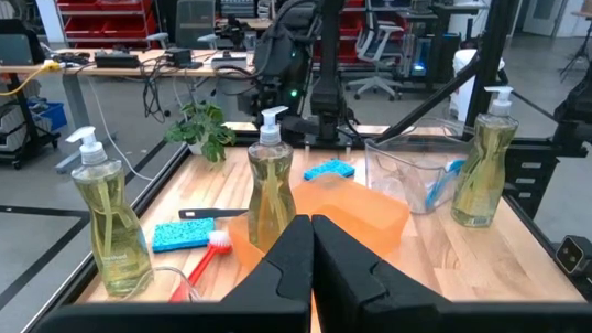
the spot at column 377, row 164 distance to camera: 75 cm
the spot at column 445, row 152 depth from viewpoint: 95 cm
farther from lens, the spot at column 170, row 148 or the spot at column 380, row 36: the spot at column 380, row 36
estimated depth of the spot at column 559, row 44: 548 cm
